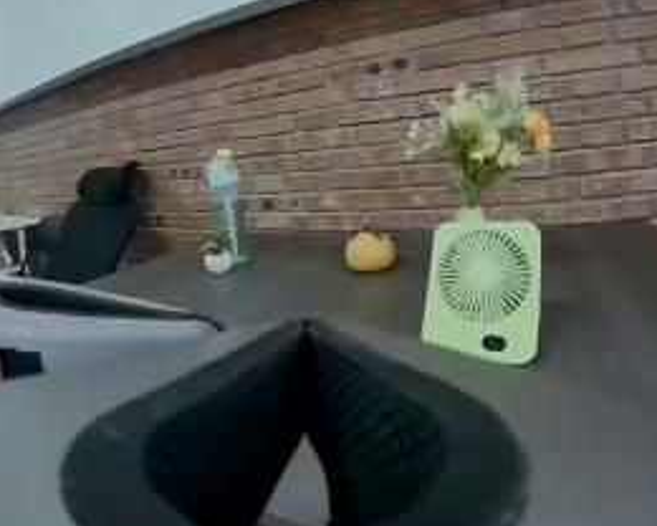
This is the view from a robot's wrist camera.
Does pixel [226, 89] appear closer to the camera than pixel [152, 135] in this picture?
yes
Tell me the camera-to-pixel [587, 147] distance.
About 775mm from the camera.
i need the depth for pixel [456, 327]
Pixel [456, 327] sits about 462mm away.
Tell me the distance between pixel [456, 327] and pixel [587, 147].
~638mm
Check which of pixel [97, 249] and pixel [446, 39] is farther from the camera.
pixel [97, 249]
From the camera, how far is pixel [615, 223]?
That's 787mm.
